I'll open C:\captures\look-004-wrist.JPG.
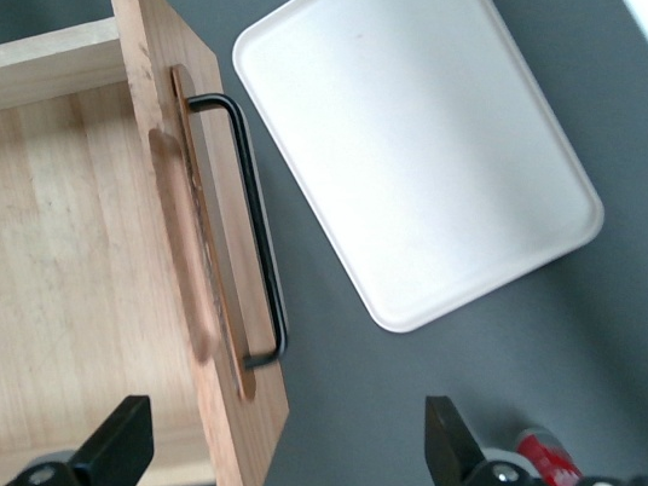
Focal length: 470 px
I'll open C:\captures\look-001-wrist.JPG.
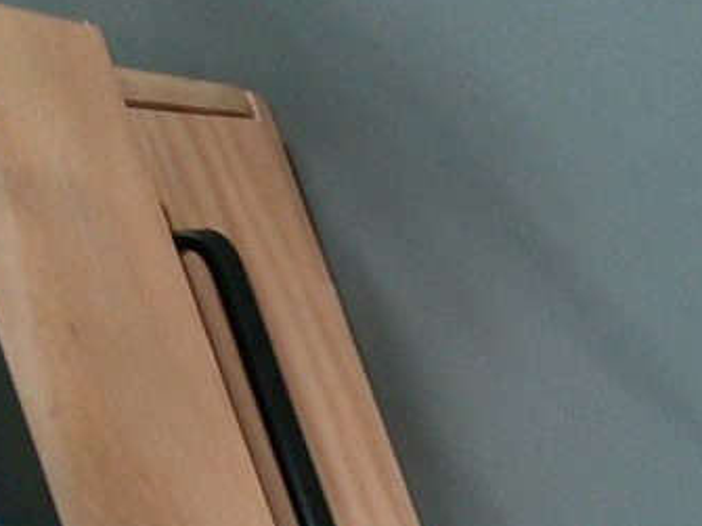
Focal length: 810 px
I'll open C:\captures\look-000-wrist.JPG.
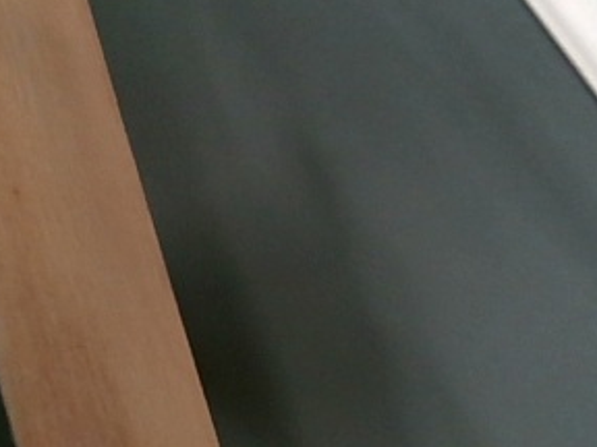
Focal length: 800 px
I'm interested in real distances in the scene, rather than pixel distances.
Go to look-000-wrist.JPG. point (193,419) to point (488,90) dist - 7.8 inches
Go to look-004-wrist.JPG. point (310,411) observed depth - 21.7 inches
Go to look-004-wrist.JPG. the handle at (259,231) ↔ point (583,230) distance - 15.6 inches
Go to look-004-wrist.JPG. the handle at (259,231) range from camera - 10.7 inches
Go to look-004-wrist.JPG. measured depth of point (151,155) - 9.5 inches
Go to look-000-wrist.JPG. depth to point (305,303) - 15.5 inches
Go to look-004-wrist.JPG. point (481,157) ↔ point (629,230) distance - 6.9 inches
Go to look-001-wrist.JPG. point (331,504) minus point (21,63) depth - 4.3 inches
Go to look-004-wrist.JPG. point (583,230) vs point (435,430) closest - Point (435,430)
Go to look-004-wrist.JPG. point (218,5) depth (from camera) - 20.7 inches
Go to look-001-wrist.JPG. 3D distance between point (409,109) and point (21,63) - 7.6 inches
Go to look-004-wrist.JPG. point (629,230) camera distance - 19.9 inches
